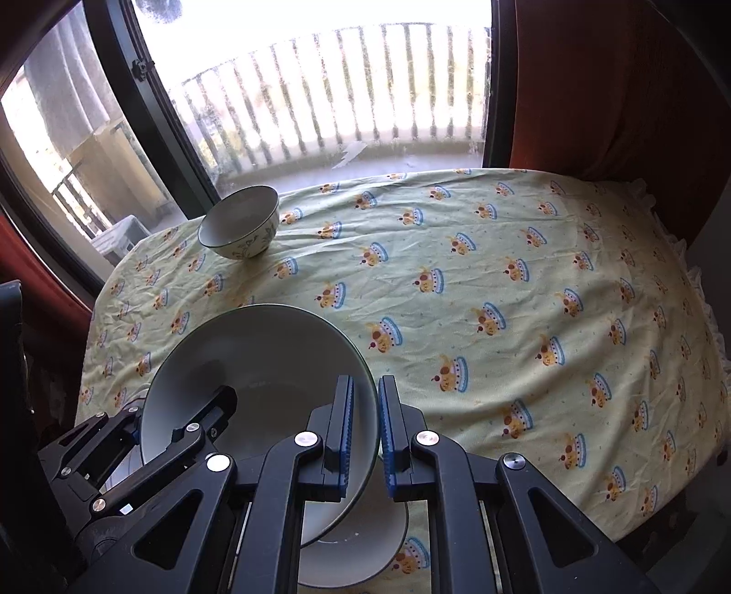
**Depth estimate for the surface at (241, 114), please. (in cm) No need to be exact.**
The depth is 47 cm.

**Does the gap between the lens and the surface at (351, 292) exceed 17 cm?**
yes

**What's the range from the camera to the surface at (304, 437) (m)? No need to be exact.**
Around 0.08 m.

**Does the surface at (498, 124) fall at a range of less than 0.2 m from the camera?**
no

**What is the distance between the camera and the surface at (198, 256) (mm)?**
The surface at (198, 256) sits about 416 mm away.

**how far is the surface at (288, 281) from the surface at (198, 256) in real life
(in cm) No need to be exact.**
Close to 21 cm.

